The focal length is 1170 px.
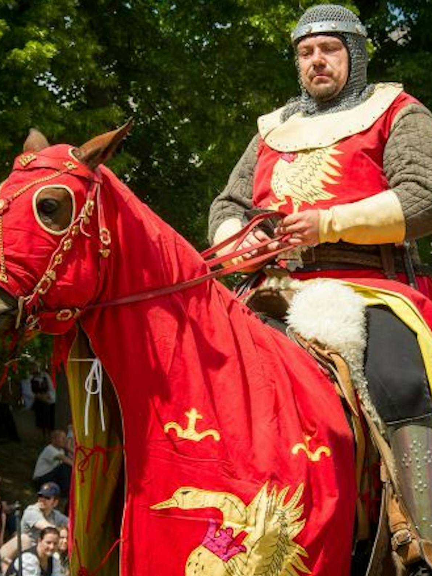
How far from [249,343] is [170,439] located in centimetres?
49

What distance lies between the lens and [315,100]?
204 inches

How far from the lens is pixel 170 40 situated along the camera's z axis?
14865 millimetres

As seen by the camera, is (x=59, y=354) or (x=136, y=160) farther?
(x=136, y=160)

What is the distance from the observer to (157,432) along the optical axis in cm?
384

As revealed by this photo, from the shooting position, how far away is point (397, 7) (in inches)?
606

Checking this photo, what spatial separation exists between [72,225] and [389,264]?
1.61 meters

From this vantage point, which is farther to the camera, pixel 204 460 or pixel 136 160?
pixel 136 160

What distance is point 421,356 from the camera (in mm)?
4469

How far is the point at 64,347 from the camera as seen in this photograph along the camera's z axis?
4.03m

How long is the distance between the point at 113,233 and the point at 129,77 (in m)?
11.5

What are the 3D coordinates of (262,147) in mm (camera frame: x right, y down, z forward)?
(209, -636, 5304)

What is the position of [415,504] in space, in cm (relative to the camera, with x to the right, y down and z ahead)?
(74, 81, 434)

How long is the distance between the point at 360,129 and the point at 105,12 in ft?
35.1

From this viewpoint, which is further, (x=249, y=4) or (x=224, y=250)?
(x=249, y=4)

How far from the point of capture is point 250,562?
12.4 ft

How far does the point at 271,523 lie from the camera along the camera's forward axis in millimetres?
3826

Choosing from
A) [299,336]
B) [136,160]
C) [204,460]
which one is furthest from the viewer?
[136,160]

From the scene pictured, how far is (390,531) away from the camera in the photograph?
169 inches

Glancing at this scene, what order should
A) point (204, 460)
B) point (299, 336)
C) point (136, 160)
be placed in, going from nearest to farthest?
1. point (204, 460)
2. point (299, 336)
3. point (136, 160)

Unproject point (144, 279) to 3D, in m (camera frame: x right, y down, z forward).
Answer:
(-0.24, -0.03, 3.96)

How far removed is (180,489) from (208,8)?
1182cm

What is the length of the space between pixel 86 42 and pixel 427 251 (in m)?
5.30
